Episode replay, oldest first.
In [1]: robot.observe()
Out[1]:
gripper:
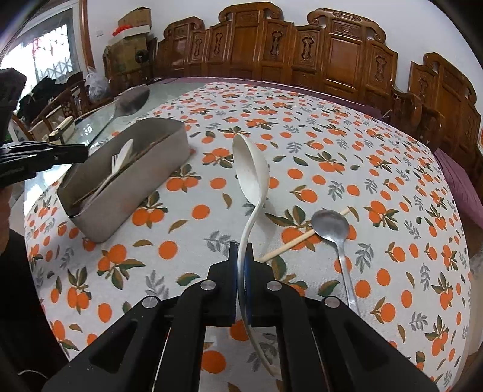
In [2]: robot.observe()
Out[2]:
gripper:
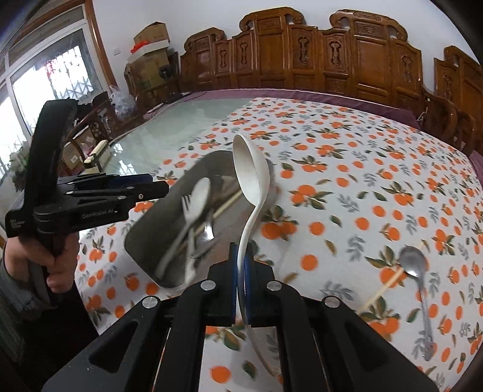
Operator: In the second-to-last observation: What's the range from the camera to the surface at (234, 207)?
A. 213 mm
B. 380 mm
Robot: A
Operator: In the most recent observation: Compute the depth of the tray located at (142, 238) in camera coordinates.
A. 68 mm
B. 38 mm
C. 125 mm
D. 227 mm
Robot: D
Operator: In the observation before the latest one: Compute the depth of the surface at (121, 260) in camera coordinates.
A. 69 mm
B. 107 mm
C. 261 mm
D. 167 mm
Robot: D
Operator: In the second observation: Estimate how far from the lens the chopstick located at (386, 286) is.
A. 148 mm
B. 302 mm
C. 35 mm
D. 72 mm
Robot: A
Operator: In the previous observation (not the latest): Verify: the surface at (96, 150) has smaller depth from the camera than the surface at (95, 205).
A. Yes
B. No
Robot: B
